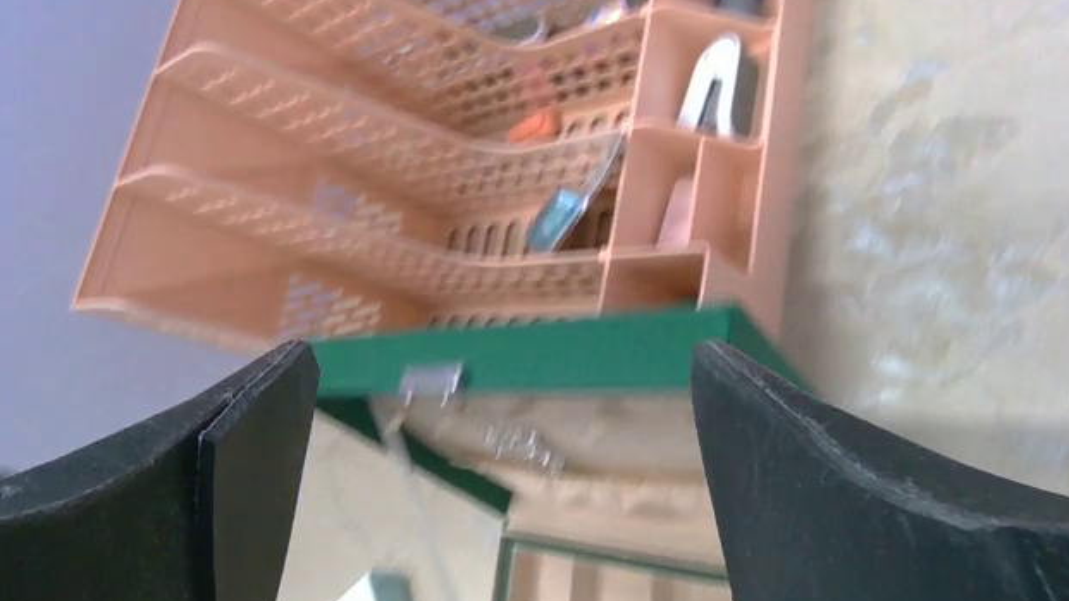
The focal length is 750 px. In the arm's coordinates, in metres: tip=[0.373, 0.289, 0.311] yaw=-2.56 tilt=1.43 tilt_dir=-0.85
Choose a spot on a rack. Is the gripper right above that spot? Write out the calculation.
Rack: pixel (265, 164)
Where the gripper would land: (950, 530)
Error right in the picture ≈ -0.329 m
Error up in the picture ≈ 0.264 m
Picture right, in the arm's axes = (cos(yaw), sin(yaw)) = (cos(-2.56), sin(-2.56)) = (-0.836, -0.549)
Picture up, in the arm's axes = (-sin(yaw), cos(yaw)) = (0.549, -0.836)
Move = error right * picture right + error up * picture up = -0.329 * (-0.836, -0.549) + 0.264 * (0.549, -0.836) = (0.420, -0.040) m
Goal = tip + move = (0.373, 0.289) + (0.420, -0.040) = (0.793, 0.249) m
Length of the move = sqrt(0.420^2 + (-0.040)^2) = 0.422 m
Lined up (within 0.02 m)? 0.422 >= 0.02, so no
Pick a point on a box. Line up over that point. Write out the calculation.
Box: pixel (620, 551)
Where the gripper would land: (950, 530)
Error right in the picture ≈ -0.155 m
Error up in the picture ≈ 0.001 m
Picture right, in the arm's axes = (cos(yaw), sin(yaw)) = (cos(-2.56), sin(-2.56)) = (-0.836, -0.549)
Picture up, in the arm's axes = (-sin(yaw), cos(yaw)) = (0.549, -0.836)
Move = error right * picture right + error up * picture up = -0.155 * (-0.836, -0.549) + 0.001 * (0.549, -0.836) = (0.130, 0.084) m
Goal = tip + move = (0.373, 0.289) + (0.130, 0.084) = (0.503, 0.373) m
Length of the move = sqrt(0.130^2 + 0.084^2) = 0.155 m
Lined up before moving (within 0.02 m)? 0.155 >= 0.02, so no
